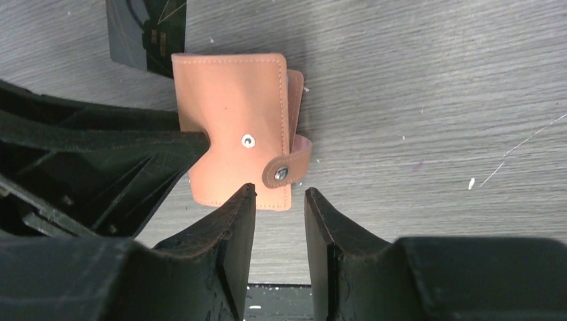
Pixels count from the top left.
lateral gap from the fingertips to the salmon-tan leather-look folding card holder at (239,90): Left by 0.9 inches
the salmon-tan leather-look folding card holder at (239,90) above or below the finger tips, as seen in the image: Above
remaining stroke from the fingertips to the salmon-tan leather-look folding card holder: 2.1 inches
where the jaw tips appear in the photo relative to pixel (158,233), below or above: Above
